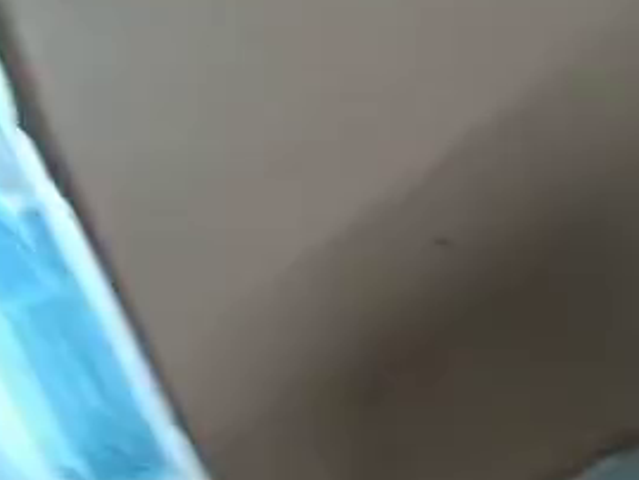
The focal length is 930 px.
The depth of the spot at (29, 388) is 0.399 m.
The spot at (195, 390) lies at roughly 0.411 m from the camera.
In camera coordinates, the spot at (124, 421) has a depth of 0.403 m.
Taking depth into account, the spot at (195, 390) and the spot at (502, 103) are 0.182 m apart.
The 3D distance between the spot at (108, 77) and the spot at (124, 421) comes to 0.145 m.
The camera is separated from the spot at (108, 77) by 0.398 m.
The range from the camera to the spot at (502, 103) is 0.395 m.
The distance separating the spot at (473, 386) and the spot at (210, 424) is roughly 0.120 m.
